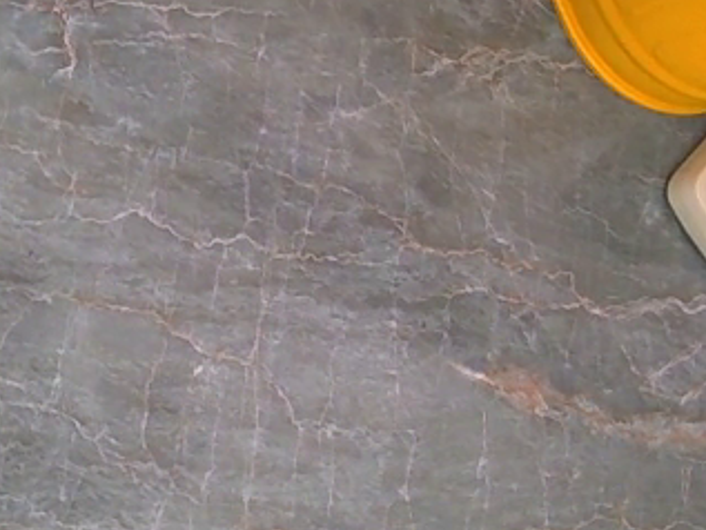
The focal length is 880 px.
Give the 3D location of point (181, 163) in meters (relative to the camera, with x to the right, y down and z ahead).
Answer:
(-0.043, -0.025, 0.215)

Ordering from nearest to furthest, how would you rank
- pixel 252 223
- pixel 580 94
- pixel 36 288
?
1. pixel 36 288
2. pixel 252 223
3. pixel 580 94

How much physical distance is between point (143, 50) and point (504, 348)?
126 millimetres

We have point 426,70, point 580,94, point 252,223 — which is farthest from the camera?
point 580,94

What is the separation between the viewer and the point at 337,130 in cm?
23.2

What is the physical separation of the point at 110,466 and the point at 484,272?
0.114 meters

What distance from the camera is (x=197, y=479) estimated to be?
213mm

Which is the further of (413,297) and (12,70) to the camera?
(413,297)

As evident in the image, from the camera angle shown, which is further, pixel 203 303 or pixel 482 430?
pixel 482 430

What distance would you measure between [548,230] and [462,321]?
0.039 metres

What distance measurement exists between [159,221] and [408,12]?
0.297 ft

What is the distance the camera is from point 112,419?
20.6 cm

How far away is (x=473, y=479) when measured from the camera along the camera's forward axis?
244mm

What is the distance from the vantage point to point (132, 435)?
8.17 inches

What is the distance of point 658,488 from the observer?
26.9cm

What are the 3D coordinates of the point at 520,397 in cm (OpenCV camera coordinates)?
(4.7, 3.8, 25.1)

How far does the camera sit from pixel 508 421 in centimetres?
24.9

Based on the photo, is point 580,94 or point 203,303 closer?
point 203,303

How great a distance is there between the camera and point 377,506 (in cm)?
23.2

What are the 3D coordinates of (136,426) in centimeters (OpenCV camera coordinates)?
(-5.2, 3.9, 20.8)

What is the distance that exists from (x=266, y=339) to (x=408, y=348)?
0.040m

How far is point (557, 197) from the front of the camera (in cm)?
25.9

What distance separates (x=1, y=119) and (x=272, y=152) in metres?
0.067
